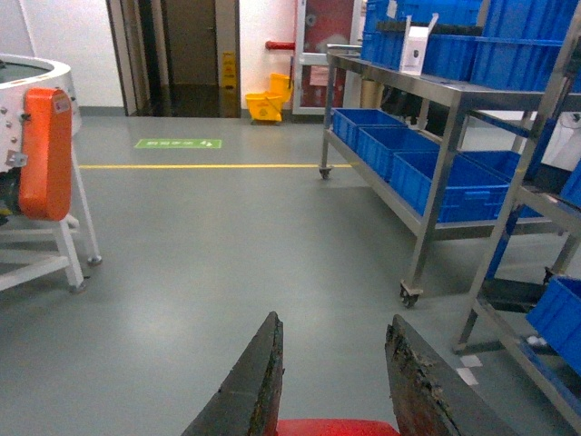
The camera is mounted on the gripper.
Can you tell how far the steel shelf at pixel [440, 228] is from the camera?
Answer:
~1.40 meters
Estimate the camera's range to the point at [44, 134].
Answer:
~1.18 meters
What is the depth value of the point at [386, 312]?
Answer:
~1.55 meters
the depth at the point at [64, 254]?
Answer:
~1.47 meters
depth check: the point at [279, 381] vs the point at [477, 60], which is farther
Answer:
the point at [477, 60]
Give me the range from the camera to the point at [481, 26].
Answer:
~1.56 meters
